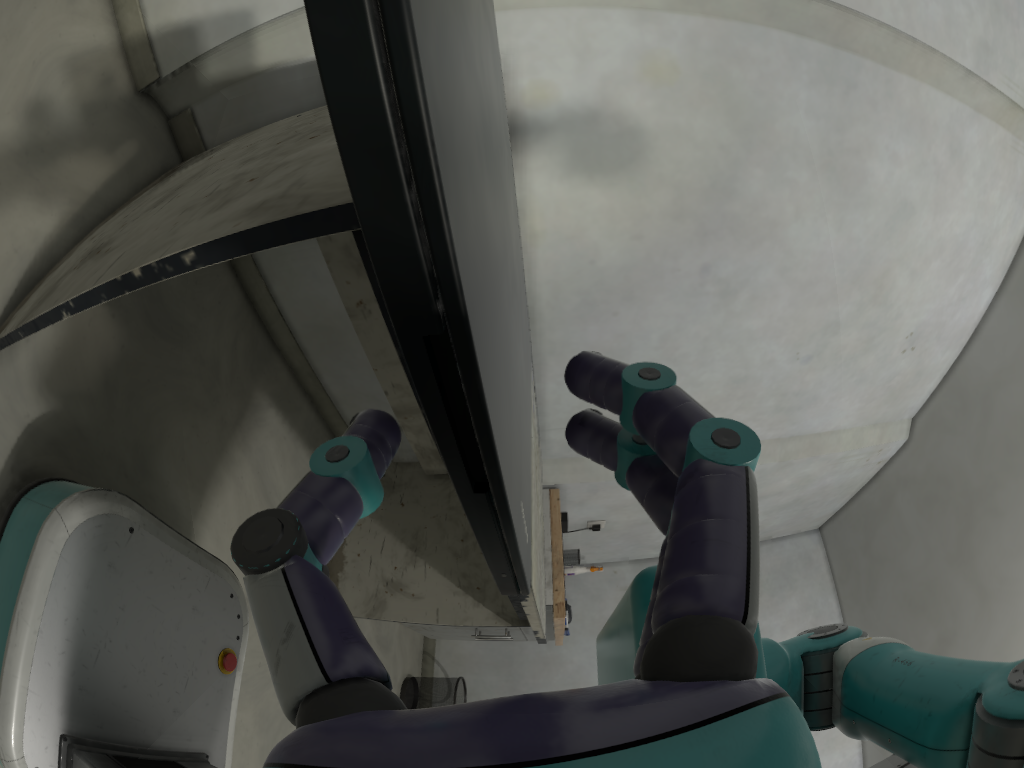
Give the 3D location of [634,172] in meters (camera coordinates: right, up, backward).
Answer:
(0.247, 0.426, -0.749)

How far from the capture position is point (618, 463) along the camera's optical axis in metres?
0.109

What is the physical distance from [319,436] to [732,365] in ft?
4.454

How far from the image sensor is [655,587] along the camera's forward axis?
73mm

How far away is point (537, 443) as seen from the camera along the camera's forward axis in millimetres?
1091

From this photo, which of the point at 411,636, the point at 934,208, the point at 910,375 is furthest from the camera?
the point at 411,636

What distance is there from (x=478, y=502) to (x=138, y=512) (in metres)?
0.550

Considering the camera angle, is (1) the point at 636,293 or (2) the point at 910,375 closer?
(1) the point at 636,293

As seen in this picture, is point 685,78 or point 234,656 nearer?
point 234,656

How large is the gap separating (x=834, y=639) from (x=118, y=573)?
802 mm

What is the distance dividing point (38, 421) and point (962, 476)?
2.793 m

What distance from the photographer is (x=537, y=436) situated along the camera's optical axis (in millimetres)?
1127

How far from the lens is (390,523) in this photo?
1328mm

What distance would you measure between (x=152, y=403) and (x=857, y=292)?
178.2cm

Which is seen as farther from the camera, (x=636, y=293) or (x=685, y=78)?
(x=636, y=293)

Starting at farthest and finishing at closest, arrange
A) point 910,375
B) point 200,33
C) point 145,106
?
point 910,375 > point 145,106 > point 200,33

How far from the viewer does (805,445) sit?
1.460 m

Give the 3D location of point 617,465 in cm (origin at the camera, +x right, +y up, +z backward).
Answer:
(2.8, -2.2, -11.0)

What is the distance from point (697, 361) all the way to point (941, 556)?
1.671 meters

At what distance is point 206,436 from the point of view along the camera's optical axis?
786 mm

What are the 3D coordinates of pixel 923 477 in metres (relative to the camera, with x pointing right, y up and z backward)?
(1.970, -0.448, -1.285)

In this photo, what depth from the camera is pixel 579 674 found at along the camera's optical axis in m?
1.892

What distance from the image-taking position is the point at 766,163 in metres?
0.696
